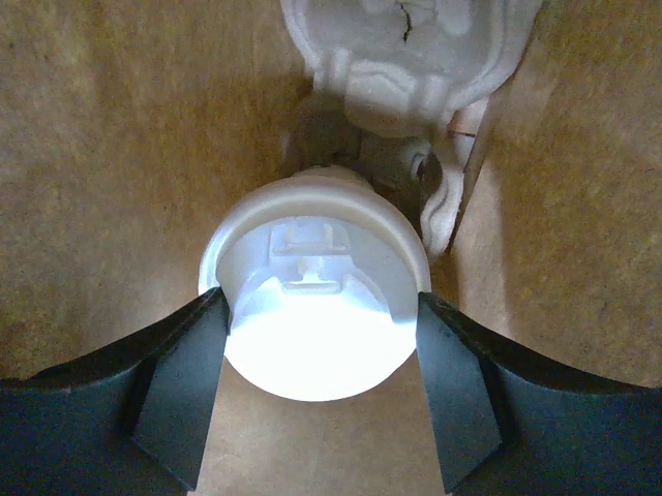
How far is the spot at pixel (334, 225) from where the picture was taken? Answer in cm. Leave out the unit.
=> 12.9
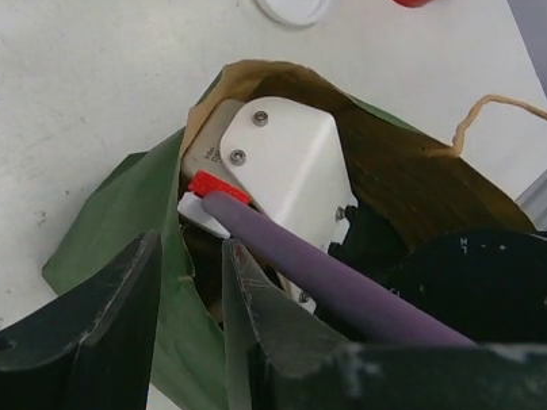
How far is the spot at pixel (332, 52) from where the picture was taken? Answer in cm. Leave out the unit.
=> 53.6
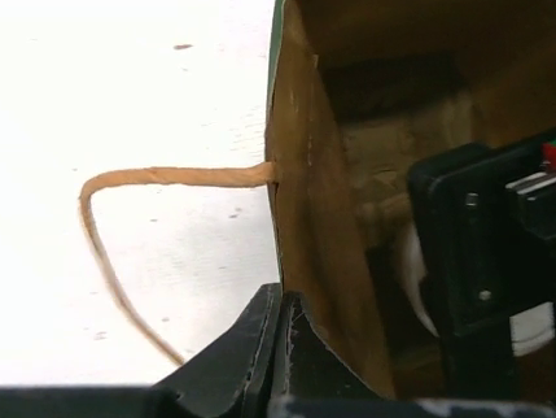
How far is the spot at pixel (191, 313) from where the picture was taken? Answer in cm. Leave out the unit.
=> 40.1
